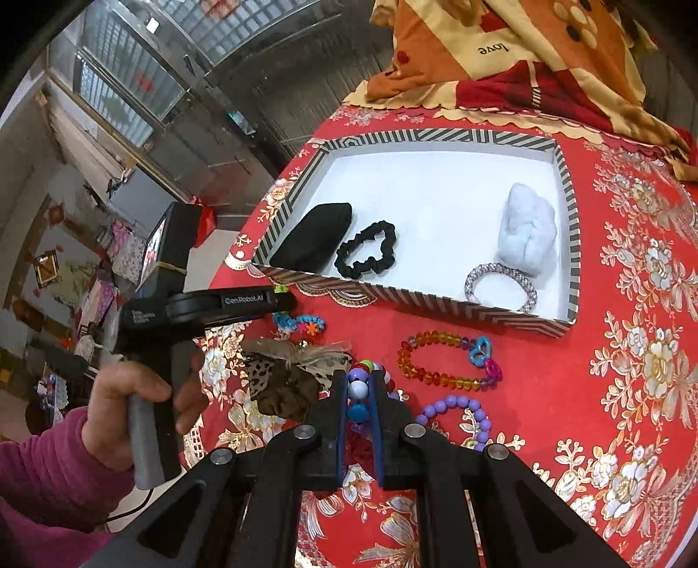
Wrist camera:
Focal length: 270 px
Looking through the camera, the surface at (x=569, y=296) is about 0.159 m away.
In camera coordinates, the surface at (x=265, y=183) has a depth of 1.281 m.
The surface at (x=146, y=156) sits 1.571 m from the camera.
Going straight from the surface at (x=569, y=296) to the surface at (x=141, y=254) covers 3.529 m.
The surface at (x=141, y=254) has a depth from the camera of 2.404 m.
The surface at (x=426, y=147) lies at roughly 0.298 m from the camera.
